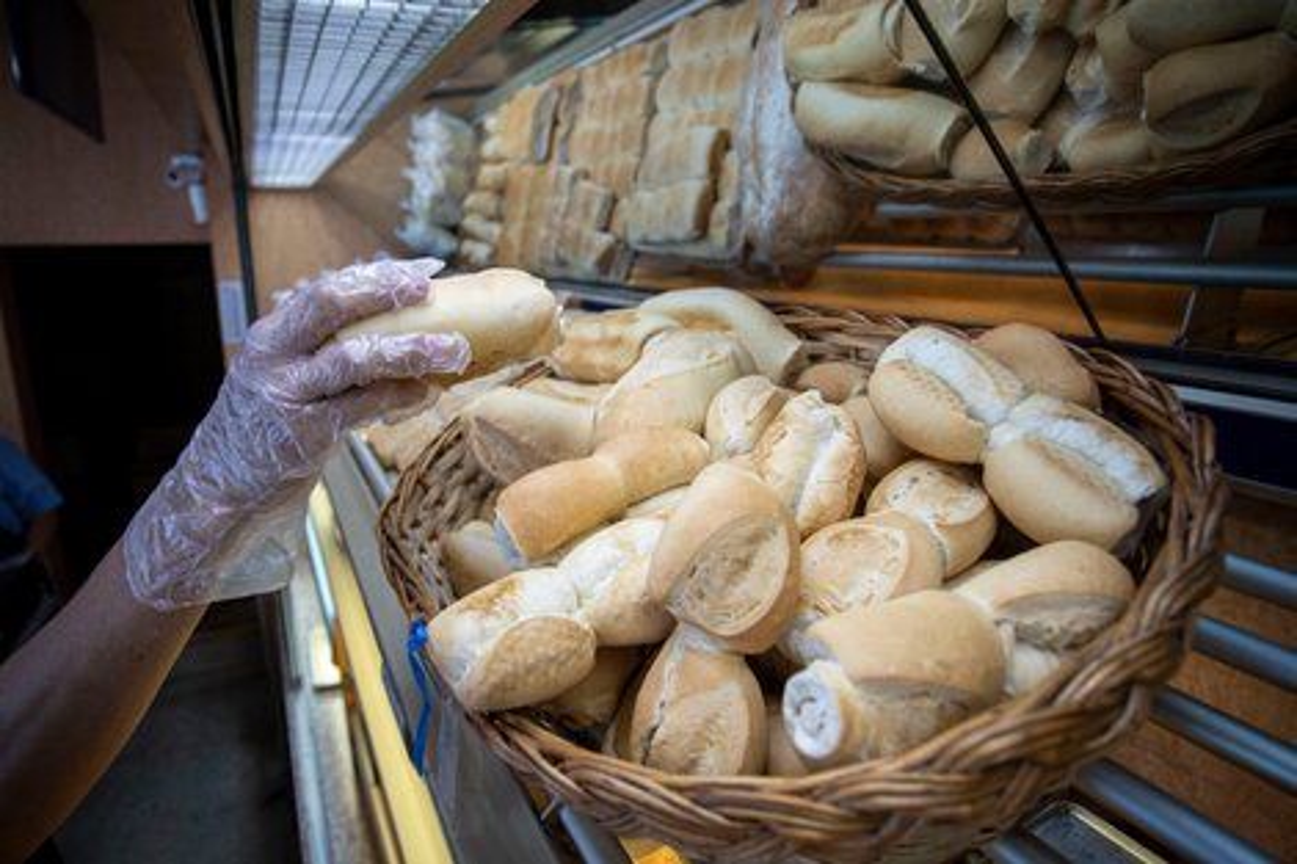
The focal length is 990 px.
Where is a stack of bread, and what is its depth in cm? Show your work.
Position in the image: (785, 536)
Endpoints: (442, 564), (1160, 498)
Apparent size = sqrt((1160 - 442)**2 + (564 - 498)**2) = 721 px
Real size ~ 38.6 cm
Distance from the camera = focal length * real size / apparent size = 990 * 38.6 / 721 = 53.0 cm
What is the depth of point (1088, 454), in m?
0.510
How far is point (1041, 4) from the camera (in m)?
0.661
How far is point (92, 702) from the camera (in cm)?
72.8
